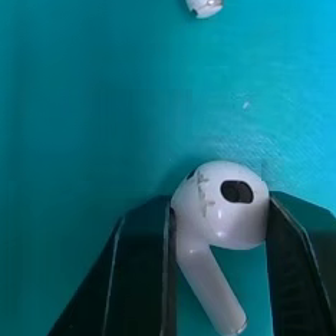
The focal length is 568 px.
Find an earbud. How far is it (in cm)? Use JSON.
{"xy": [216, 221], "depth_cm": 9.0}
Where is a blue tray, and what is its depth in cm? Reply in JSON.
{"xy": [78, 72], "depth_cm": 10.2}
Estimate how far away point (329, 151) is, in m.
0.11
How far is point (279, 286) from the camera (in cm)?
8.5
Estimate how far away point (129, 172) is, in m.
0.10
